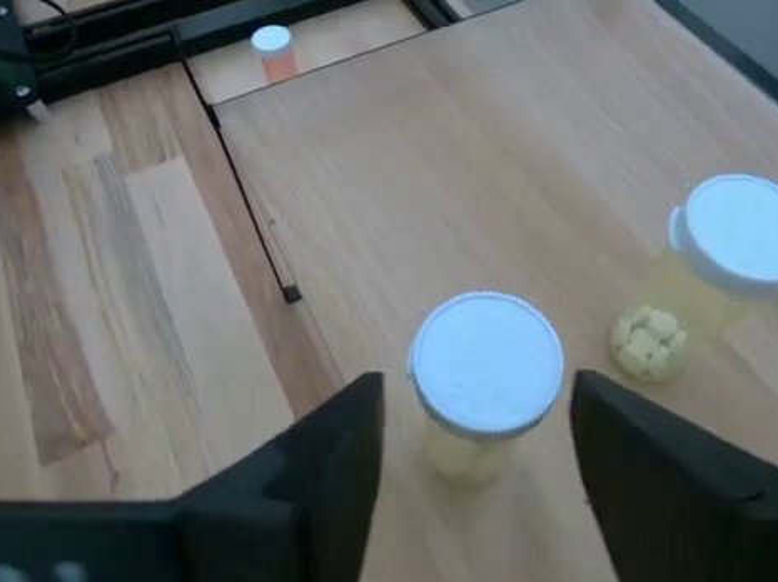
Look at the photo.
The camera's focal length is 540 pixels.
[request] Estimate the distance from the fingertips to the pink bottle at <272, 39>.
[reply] Approx. 341 mm.
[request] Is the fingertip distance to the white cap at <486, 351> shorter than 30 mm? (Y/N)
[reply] Y.
